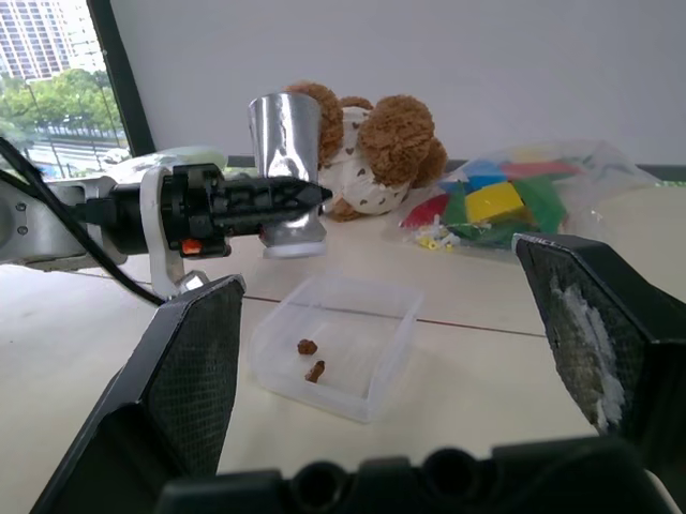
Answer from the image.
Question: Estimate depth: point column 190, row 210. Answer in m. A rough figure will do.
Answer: 0.25 m

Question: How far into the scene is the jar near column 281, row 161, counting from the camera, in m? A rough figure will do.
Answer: 0.27 m

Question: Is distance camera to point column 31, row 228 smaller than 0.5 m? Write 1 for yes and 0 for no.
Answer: 1

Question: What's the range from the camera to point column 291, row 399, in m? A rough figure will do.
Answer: 0.28 m

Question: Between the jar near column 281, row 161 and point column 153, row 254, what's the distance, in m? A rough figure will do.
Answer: 0.10 m

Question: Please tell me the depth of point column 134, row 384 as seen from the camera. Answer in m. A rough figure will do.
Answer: 0.06 m

